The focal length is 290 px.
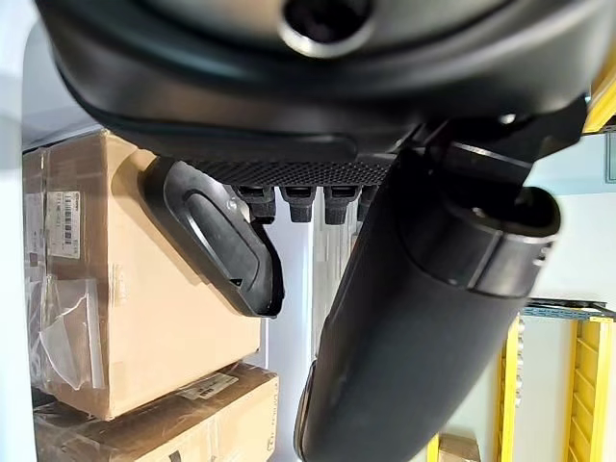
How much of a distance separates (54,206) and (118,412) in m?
0.24

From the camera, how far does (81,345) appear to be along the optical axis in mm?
315

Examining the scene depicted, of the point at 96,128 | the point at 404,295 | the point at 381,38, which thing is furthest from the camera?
the point at 96,128

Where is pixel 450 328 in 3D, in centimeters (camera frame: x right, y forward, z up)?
(2.8, 6.5, -1.9)

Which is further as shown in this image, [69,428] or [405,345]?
[69,428]

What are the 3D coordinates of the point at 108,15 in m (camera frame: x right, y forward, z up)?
(-0.031, 0.041, 0.032)

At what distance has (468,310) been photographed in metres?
0.06

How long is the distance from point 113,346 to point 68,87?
33.1cm

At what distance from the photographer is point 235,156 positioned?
6.6cm

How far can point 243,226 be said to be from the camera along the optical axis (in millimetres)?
433

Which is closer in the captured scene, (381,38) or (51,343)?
(381,38)

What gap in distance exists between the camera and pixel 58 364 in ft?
1.08

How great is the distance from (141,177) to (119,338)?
17.3 cm

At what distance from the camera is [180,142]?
62mm

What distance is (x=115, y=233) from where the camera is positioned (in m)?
0.30

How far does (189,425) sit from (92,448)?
0.301 feet

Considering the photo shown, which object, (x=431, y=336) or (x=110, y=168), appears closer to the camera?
(x=431, y=336)

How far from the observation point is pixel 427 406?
0.248 ft

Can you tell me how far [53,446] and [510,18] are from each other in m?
0.47

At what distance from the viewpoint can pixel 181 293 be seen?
37.0cm

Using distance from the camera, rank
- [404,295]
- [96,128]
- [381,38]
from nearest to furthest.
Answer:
[381,38] < [404,295] < [96,128]

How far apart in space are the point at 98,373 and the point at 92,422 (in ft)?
0.23

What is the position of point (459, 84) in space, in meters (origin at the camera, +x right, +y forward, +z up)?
(0.022, 0.047, 0.026)
